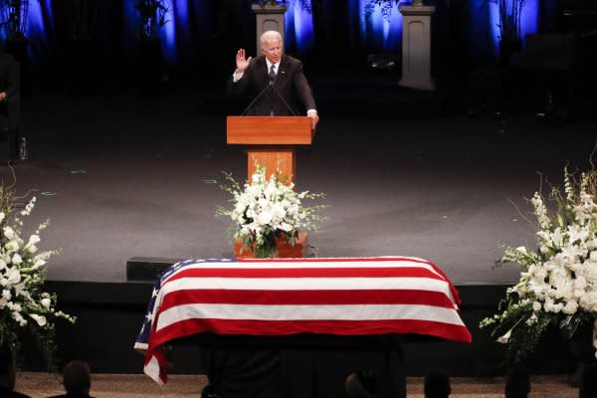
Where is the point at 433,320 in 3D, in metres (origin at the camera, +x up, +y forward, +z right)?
(-0.61, 12.17, 0.68)

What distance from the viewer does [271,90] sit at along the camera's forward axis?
662 inches

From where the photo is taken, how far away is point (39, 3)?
3994 centimetres

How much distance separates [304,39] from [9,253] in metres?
27.4

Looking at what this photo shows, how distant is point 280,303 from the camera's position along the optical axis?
40.2 feet

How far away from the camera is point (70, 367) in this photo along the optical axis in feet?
32.9

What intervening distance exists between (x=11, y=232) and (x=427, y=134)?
14606 mm

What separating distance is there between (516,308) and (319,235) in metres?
4.34

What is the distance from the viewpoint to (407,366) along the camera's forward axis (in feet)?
48.1

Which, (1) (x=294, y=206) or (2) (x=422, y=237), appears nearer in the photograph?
(1) (x=294, y=206)

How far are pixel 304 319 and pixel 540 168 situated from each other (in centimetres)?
1055

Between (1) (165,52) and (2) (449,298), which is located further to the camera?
(1) (165,52)

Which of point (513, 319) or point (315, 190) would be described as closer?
point (513, 319)

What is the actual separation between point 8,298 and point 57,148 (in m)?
13.0

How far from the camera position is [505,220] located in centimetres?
1822

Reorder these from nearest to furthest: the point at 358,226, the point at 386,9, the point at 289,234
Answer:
the point at 289,234
the point at 358,226
the point at 386,9

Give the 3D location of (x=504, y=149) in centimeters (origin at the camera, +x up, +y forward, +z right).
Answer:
(51, 2492, 213)

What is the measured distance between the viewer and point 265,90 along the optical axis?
16625 millimetres

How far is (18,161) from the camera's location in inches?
931

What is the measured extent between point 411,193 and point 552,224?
6700mm

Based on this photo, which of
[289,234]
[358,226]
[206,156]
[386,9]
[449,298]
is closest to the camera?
[449,298]

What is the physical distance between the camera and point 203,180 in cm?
2166

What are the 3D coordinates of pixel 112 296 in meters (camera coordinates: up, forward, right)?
(-0.58, 14.51, -1.11)
